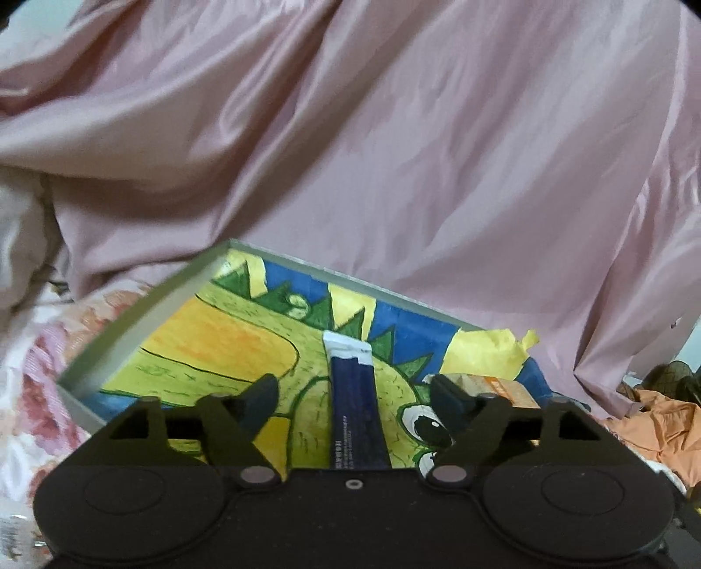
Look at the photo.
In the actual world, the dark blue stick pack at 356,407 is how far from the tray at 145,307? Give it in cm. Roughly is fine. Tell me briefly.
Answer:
About 17cm, straight-line.
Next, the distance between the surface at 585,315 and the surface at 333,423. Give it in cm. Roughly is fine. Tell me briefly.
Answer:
My estimate is 51cm.
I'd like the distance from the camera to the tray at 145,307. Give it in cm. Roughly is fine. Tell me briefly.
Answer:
Depth: 21cm.
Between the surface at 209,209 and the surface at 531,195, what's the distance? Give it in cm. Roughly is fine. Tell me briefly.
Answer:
Around 38cm.
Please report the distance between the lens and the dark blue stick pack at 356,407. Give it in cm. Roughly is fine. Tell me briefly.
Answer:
21cm.
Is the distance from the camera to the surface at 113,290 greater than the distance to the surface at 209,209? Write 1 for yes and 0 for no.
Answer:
0
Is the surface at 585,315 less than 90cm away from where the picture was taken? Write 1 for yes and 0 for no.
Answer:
1
